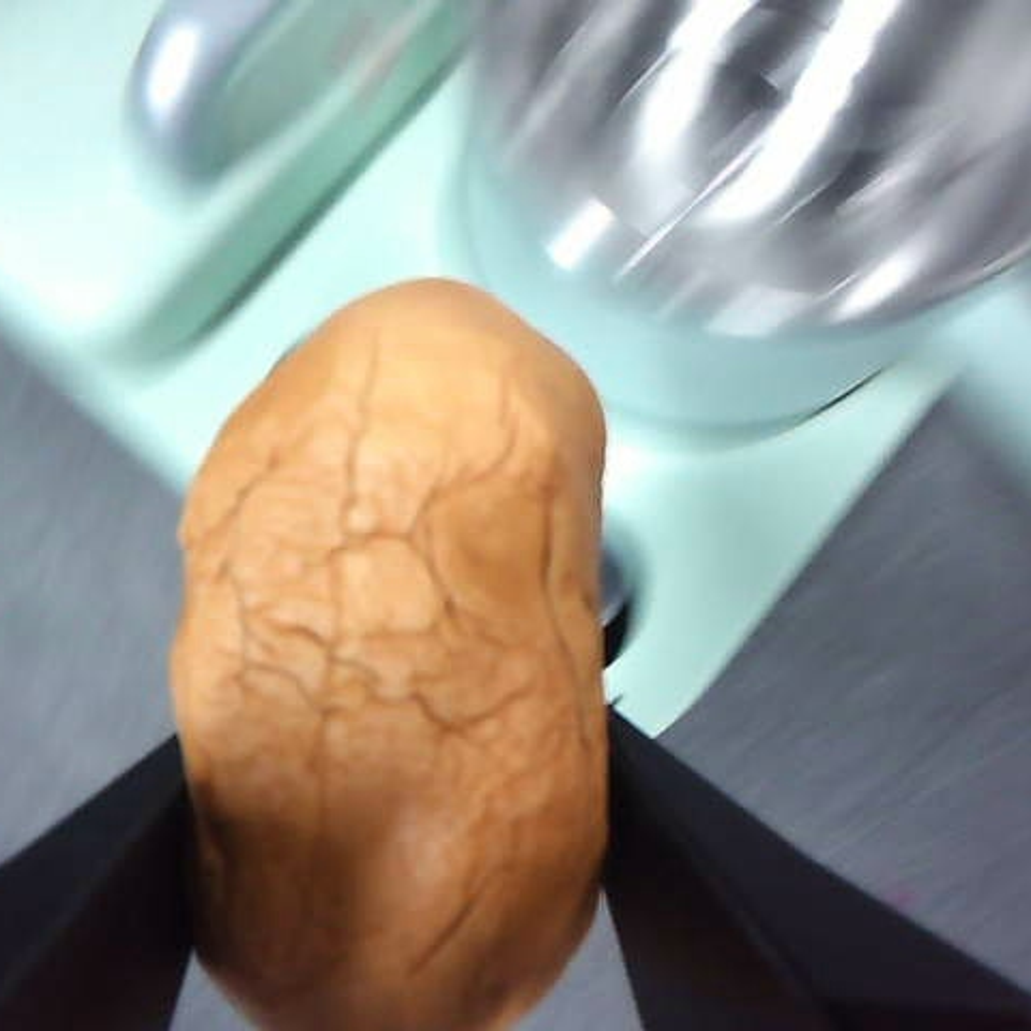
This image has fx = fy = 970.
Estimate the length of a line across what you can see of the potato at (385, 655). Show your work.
Actual size ≈ 4.4 cm
Opposite edges: (172, 655), (602, 655)
Size in pixels = 602 − 172 = 430 px
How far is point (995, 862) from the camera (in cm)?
31.8
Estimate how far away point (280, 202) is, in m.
0.292
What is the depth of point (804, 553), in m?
0.287
